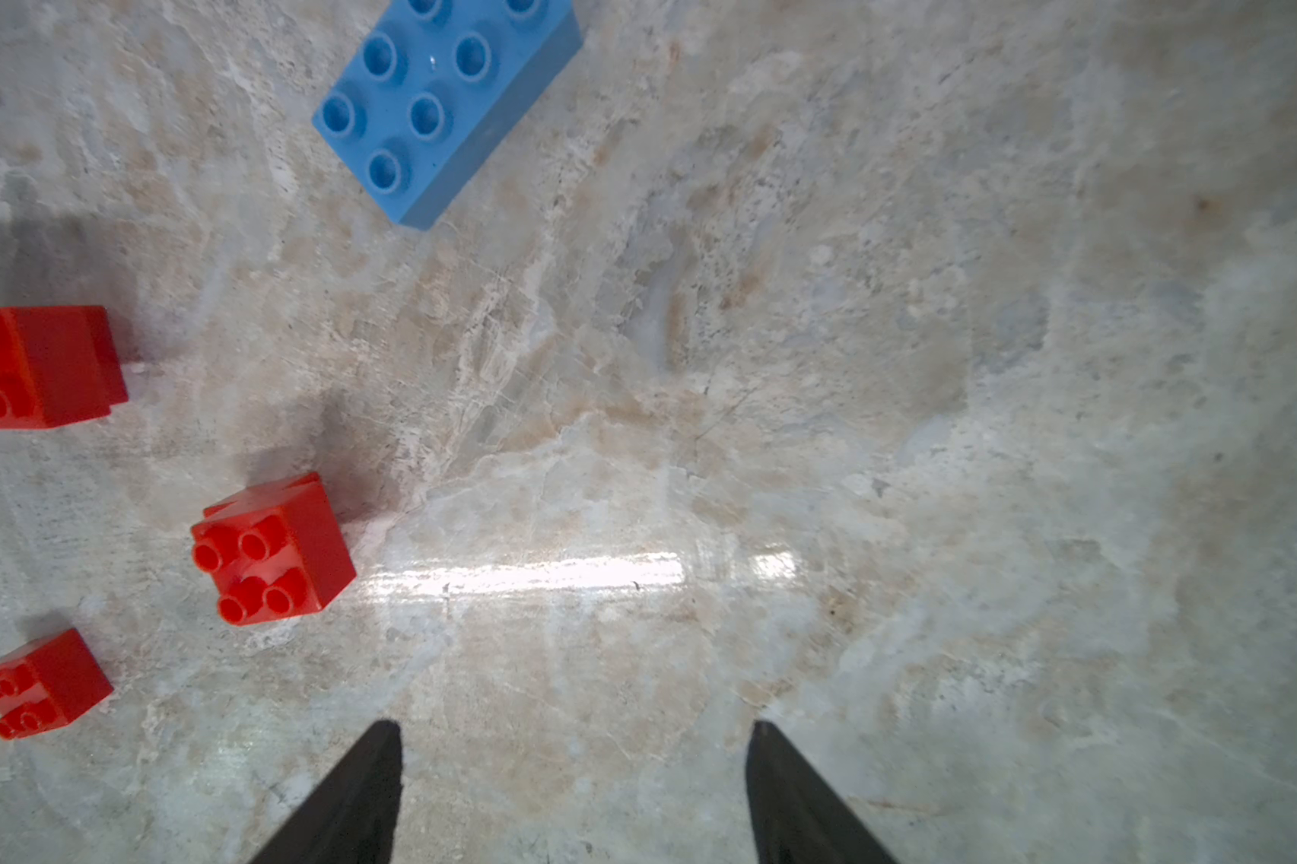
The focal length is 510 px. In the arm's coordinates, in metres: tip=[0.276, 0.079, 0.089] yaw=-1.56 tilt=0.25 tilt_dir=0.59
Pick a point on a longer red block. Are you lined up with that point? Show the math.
Longer red block: at (13, 366)
Going straight down, the gripper lands at: (620, 555)
Error right in the picture ~ -0.166 m
Error up in the picture ~ 0.060 m
Picture right, in the arm's axes = (cos(yaw), sin(yaw)) = (cos(-1.56), sin(-1.56)) = (0.011, -1.000)
Picture up, in the arm's axes = (-sin(yaw), cos(yaw)) = (1.000, 0.011)
Move = error right * picture right + error up * picture up = -0.166 * (0.011, -1.000) + 0.060 * (1.000, 0.011) = (0.058, 0.167) m
Goal = tip + move = (0.276, 0.079) + (0.058, 0.167) = (0.334, 0.246) m
Distance to move = sqrt(0.058**2 + 0.167**2) = 0.177 m
Lined up (within 0.02 m)? 0.177 >= 0.02, so no
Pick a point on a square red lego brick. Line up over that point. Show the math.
Square red lego brick: at (271, 553)
Going straight down, the gripper lands at: (620, 555)
Error right in the picture ~ -0.093 m
Error up in the picture ~ 0.013 m
Picture right, in the arm's axes = (cos(yaw), sin(yaw)) = (cos(-1.56), sin(-1.56)) = (0.011, -1.000)
Picture up, in the arm's axes = (-sin(yaw), cos(yaw)) = (1.000, 0.011)
Move = error right * picture right + error up * picture up = -0.093 * (0.011, -1.000) + 0.013 * (1.000, 0.011) = (0.012, 0.093) m
Goal = tip + move = (0.276, 0.079) + (0.012, 0.093) = (0.288, 0.172) m
Distance to move = sqrt(0.012**2 + 0.093**2) = 0.094 m
Lined up to begin with (within 0.02 m)? 0.094 >= 0.02, so no
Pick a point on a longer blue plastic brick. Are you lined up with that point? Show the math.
Longer blue plastic brick: at (454, 65)
Going straight down, the gripper lands at: (620, 555)
Error right in the picture ~ -0.038 m
Error up in the picture ~ 0.124 m
Picture right, in the arm's axes = (cos(yaw), sin(yaw)) = (cos(-1.56), sin(-1.56)) = (0.011, -1.000)
Picture up, in the arm's axes = (-sin(yaw), cos(yaw)) = (1.000, 0.011)
Move = error right * picture right + error up * picture up = -0.038 * (0.011, -1.000) + 0.124 * (1.000, 0.011) = (0.124, 0.039) m
Goal = tip + move = (0.276, 0.079) + (0.124, 0.039) = (0.400, 0.118) m
Distance to move = sqrt(0.124**2 + 0.039**2) = 0.130 m
Lined up (within 0.02 m)? 0.130 >= 0.02, so no
